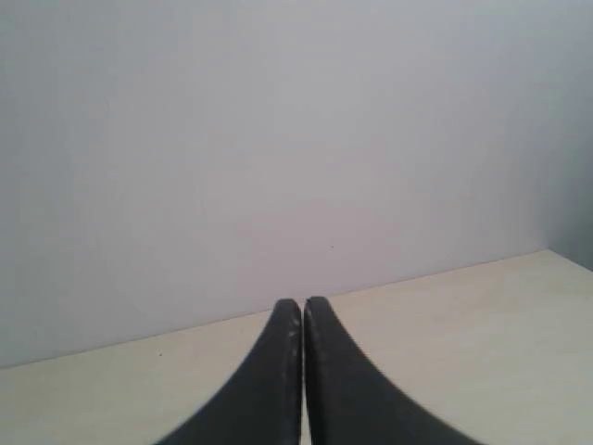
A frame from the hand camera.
[INFO] estimated 3D distance, the spot at pixel [247, 314] to the spot at pixel [393, 130] (millimeters): 347
[INFO] the spot at pixel [247, 314] distance to camera (millimeters): 697
[INFO] depth reading for the spot at pixel [393, 130] (millimeters): 632
[INFO] estimated depth of the spot at pixel [173, 153] (millimeters): 624
[INFO] distance camera to the spot at pixel [379, 287] (millimeters): 716
[INFO] the spot at pixel [274, 325] depth value (millimeters): 109
[INFO] the spot at pixel [104, 351] to the spot at pixel [274, 325] straight line (millimeters): 643
[INFO] depth gap the spot at pixel [104, 351] vs the spot at pixel [252, 426] (millimeters): 596
